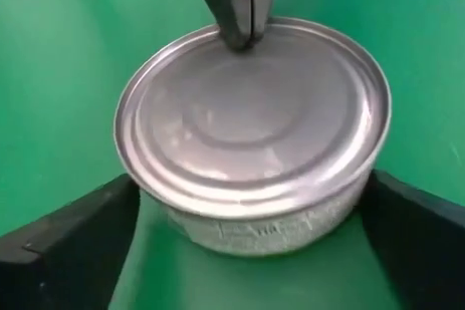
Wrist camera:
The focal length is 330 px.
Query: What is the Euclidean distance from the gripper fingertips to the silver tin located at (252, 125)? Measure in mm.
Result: About 24 millimetres from the silver tin located at (252, 125).
